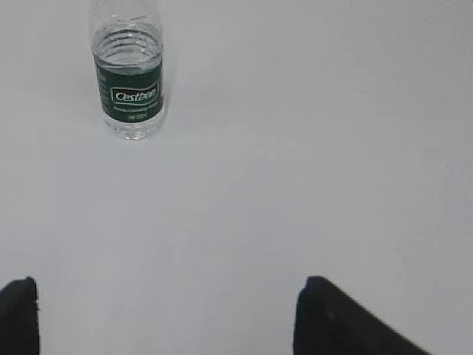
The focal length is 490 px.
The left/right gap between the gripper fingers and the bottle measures 22 millimetres to the left.
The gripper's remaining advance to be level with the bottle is 301 millimetres.
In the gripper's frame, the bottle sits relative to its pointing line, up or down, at 26 millimetres up.
